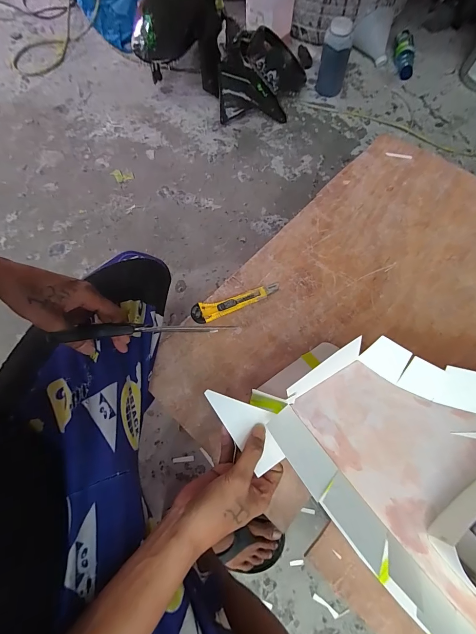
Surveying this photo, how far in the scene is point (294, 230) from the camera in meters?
0.602

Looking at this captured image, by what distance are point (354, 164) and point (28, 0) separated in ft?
5.360

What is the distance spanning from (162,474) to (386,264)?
669 millimetres

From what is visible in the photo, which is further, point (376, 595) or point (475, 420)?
point (376, 595)

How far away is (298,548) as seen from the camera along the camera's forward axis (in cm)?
61.4

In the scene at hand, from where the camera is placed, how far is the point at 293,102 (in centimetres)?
105.9

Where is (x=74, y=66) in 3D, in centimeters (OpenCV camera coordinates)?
(-59.3, -91.7, 114.1)

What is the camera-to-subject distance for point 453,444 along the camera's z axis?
33.5cm

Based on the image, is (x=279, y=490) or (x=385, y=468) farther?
(x=279, y=490)

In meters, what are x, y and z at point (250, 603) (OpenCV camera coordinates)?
(0.016, 0.335, 0.333)

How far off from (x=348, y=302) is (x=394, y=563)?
0.390 metres

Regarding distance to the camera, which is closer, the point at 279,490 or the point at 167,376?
the point at 279,490

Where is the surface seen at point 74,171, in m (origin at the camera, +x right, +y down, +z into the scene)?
(-0.523, -0.468, 0.996)

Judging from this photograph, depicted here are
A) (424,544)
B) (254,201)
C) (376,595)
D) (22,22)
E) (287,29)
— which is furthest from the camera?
(22,22)

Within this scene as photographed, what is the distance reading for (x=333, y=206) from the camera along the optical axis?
61.7 centimetres

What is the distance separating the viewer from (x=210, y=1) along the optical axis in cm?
90.3

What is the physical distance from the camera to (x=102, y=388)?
41.2cm

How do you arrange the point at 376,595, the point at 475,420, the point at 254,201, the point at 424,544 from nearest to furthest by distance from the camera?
the point at 424,544 < the point at 475,420 < the point at 376,595 < the point at 254,201

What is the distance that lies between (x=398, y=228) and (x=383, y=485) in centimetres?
49.5

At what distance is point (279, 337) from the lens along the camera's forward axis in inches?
20.87

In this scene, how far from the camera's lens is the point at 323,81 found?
1.065m

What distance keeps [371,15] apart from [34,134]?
1234 millimetres

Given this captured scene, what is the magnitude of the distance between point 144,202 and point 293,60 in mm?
744
